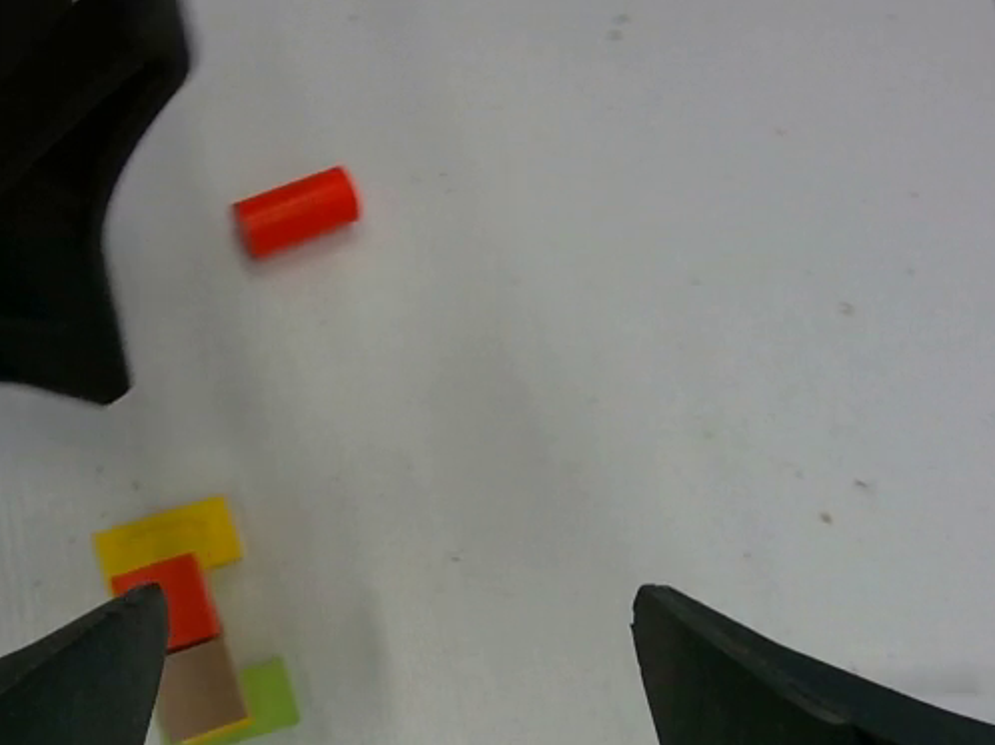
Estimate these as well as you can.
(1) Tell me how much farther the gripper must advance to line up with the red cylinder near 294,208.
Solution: about 21.5cm
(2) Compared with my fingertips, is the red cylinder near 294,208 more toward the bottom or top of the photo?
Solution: top
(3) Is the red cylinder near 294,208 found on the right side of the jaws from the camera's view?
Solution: no
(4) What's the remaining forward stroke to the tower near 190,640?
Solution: about 2.8cm
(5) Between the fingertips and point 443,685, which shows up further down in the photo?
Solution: point 443,685
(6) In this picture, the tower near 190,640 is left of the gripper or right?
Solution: left
